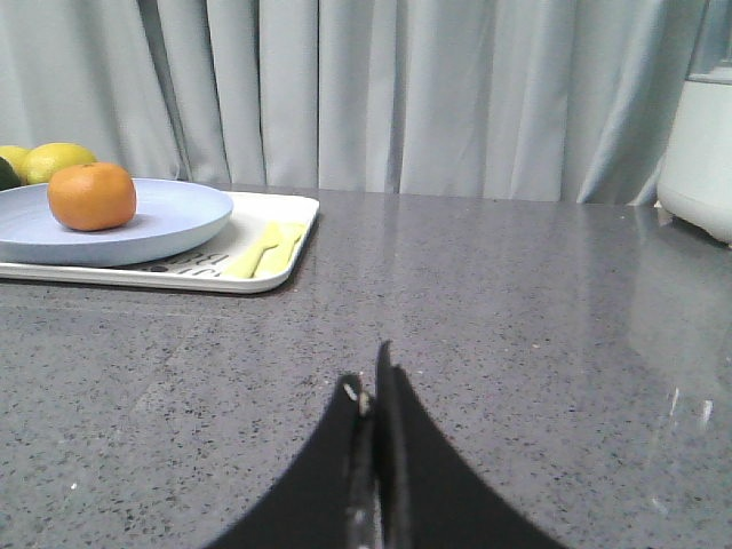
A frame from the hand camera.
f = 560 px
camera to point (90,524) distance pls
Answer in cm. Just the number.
21.8

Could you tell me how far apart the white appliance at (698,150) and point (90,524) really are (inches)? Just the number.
24.9

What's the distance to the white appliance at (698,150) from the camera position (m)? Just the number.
0.596

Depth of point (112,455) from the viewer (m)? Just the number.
0.254

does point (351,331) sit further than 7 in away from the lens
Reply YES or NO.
YES

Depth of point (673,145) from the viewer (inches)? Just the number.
25.5

